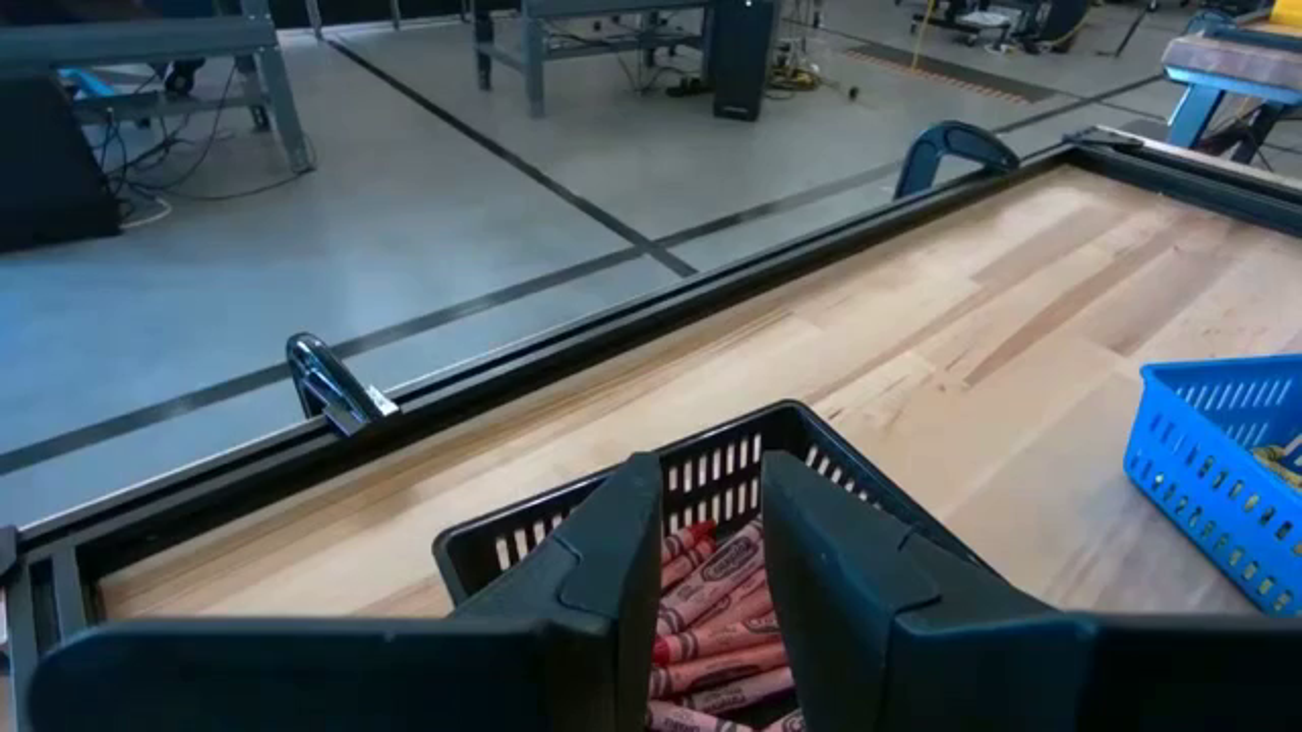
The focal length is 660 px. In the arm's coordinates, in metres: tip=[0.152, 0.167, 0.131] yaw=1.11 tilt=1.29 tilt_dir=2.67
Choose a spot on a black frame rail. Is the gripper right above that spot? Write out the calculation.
Black frame rail: pixel (155, 515)
Going straight down, the gripper lands: below the picture
Error right in the picture: about -0.205 m
Error up in the picture: about 0.098 m
Picture right, in the arm's axes = (cos(yaw), sin(yaw)) = (cos(1.11), sin(1.11)) = (0.445, 0.896)
Picture up, in the arm's axes = (-sin(yaw), cos(yaw)) = (-0.896, 0.445)
Move = error right * picture right + error up * picture up = -0.205 * (0.445, 0.896) + 0.098 * (-0.896, 0.445) = (-0.179, -0.140) m
Goal = tip + move = (0.152, 0.167) + (-0.179, -0.140) = (-0.027, 0.027) m
Length of the move = sqrt((-0.179)^2 + (-0.140)^2) = 0.227 m
Lined up (within 0.02 m)? 0.227 >= 0.02, so no
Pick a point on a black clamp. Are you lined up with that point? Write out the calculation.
Black clamp: pixel (336, 397)
Going straight down, the gripper lands: below the picture
Error right in the picture: about -0.148 m
Error up in the picture: about 0.153 m
Picture right, in the arm's axes = (cos(yaw), sin(yaw)) = (cos(1.11), sin(1.11)) = (0.445, 0.896)
Picture up, in the arm's axes = (-sin(yaw), cos(yaw)) = (-0.896, 0.445)
Move = error right * picture right + error up * picture up = -0.148 * (0.445, 0.896) + 0.153 * (-0.896, 0.445) = (-0.203, -0.065) m
Goal = tip + move = (0.152, 0.167) + (-0.203, -0.065) = (-0.051, 0.102) m
Length of the move = sqrt((-0.203)^2 + (-0.065)^2) = 0.213 m
Lined up (within 0.02 m)? 0.213 >= 0.02, so no
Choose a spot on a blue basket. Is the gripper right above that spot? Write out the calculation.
Blue basket: pixel (1223, 405)
Going straight down, the gripper lands: below the picture
Error right in the picture: about 0.270 m
Error up in the picture: about 0.170 m
Picture right, in the arm's axes = (cos(yaw), sin(yaw)) = (cos(1.11), sin(1.11)) = (0.445, 0.896)
Picture up, in the arm's axes = (-sin(yaw), cos(yaw)) = (-0.896, 0.445)
Move = error right * picture right + error up * picture up = 0.270 * (0.445, 0.896) + 0.170 * (-0.896, 0.445) = (-0.032, 0.318) m
Goal = tip + move = (0.152, 0.167) + (-0.032, 0.318) = (0.120, 0.485) m
Length of the move = sqrt((-0.032)^2 + 0.318^2) = 0.320 m
Lined up (within 0.02 m)? 0.320 >= 0.02, so no
